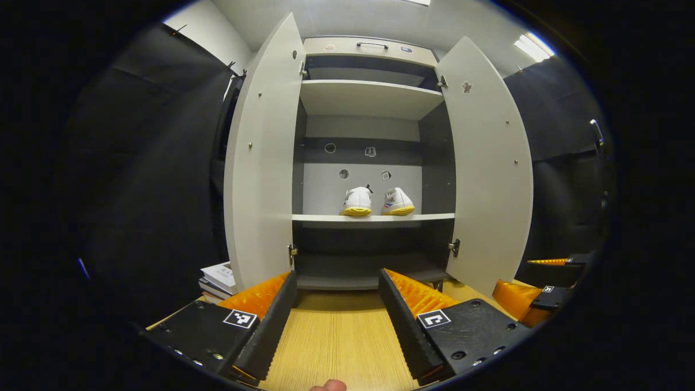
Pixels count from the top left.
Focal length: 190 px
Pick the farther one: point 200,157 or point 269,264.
point 200,157

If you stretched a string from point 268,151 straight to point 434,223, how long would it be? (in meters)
about 0.539 metres

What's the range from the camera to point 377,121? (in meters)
about 0.679 metres

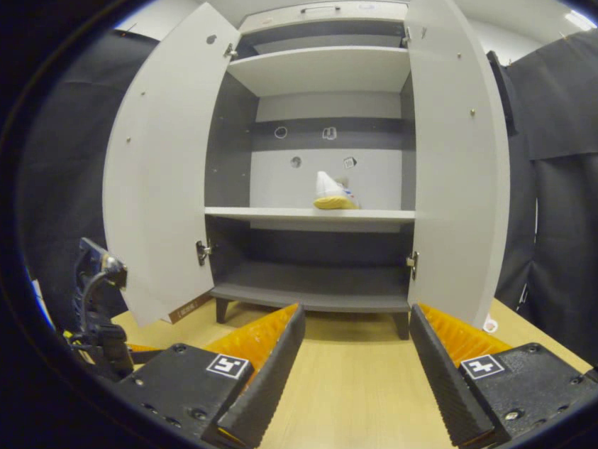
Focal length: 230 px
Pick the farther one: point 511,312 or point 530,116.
point 530,116

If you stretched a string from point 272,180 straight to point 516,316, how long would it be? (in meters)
about 0.914 metres

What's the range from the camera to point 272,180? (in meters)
about 0.754 metres

